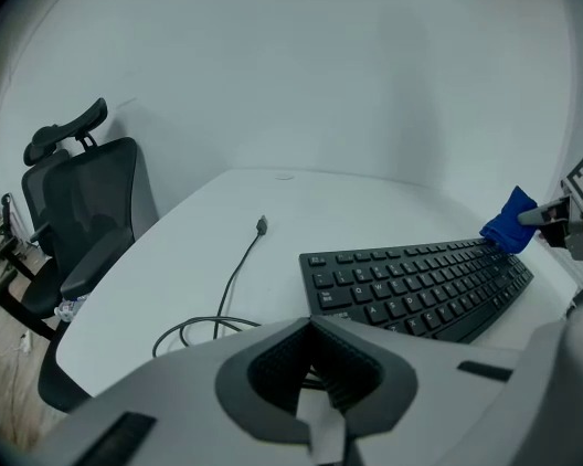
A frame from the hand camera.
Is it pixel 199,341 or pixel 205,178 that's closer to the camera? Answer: pixel 199,341
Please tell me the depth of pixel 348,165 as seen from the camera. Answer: approx. 518 mm
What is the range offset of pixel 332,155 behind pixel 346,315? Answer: approx. 385 mm
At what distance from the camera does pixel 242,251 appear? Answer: approx. 207 mm
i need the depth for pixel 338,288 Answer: approx. 129 mm
